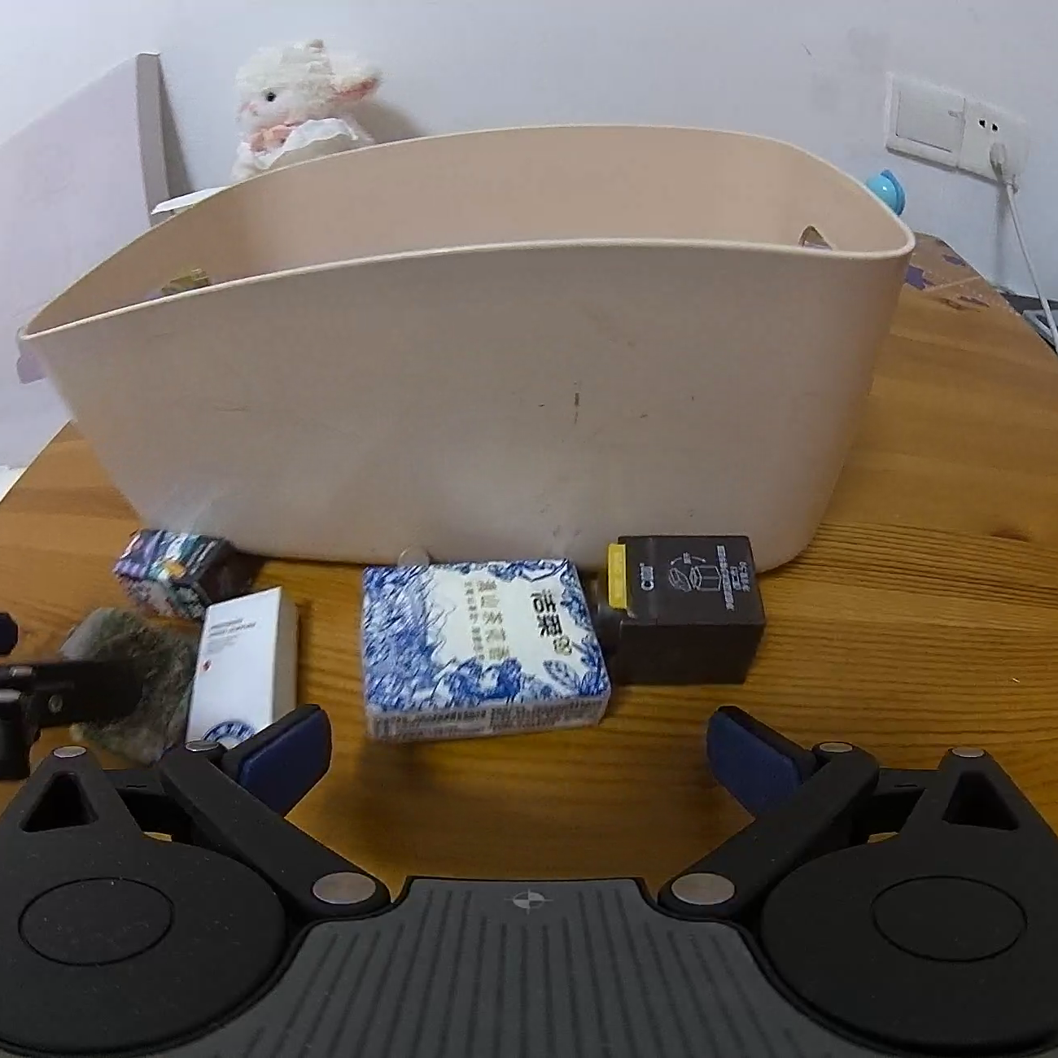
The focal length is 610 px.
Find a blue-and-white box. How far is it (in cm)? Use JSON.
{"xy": [483, 642], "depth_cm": 15.9}
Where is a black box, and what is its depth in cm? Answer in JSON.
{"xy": [683, 611], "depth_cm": 15.5}
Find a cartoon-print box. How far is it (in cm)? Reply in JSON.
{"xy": [174, 565], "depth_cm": 19.6}
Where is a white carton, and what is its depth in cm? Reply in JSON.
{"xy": [242, 664], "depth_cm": 17.5}
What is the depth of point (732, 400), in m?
0.138
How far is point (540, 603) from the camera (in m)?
0.170
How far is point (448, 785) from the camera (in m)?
0.160
